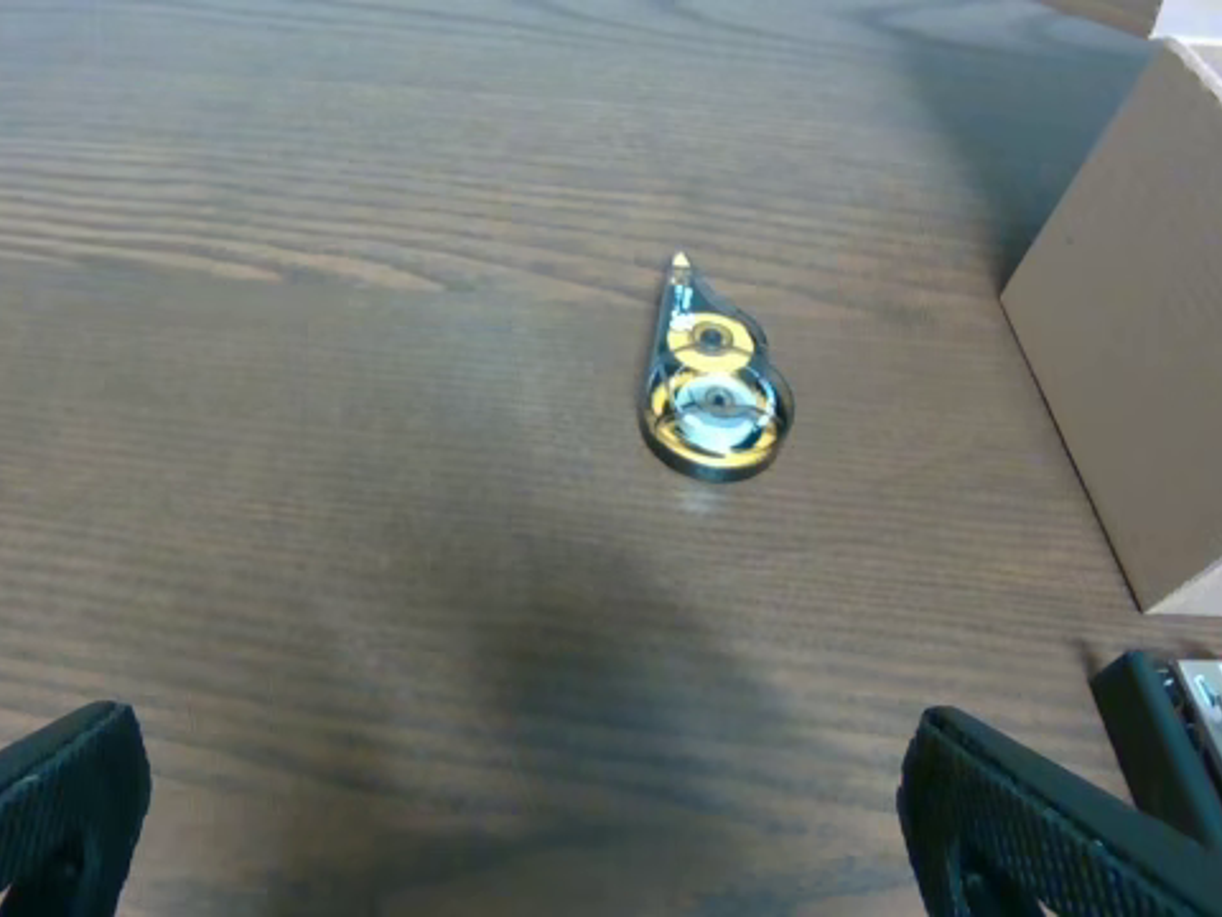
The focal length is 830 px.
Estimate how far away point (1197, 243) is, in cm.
21.5
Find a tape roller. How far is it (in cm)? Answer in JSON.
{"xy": [719, 403], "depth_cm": 25.8}
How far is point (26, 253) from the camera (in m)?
0.31
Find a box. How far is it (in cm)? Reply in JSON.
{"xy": [1164, 294], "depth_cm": 22.5}
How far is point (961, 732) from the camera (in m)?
0.09
